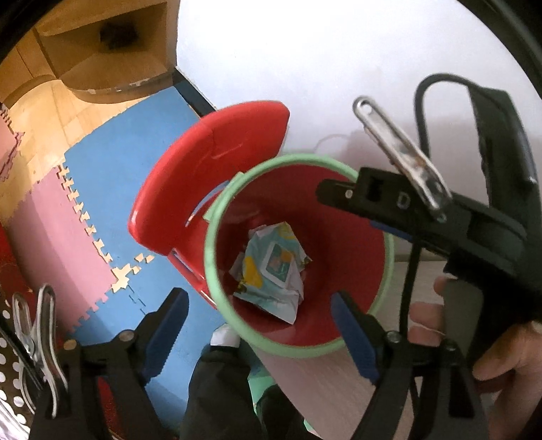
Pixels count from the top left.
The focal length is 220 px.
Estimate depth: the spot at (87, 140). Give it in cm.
58.7 centimeters from the camera.
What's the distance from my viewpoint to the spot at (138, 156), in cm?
It's 64.6 centimeters away.
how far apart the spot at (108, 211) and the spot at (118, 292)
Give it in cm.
approx 27.3 centimeters
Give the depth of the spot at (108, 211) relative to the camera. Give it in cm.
Around 58.3 centimeters.
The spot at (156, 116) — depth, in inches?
I'd estimate 27.1 inches.
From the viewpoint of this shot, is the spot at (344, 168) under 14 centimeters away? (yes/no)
No
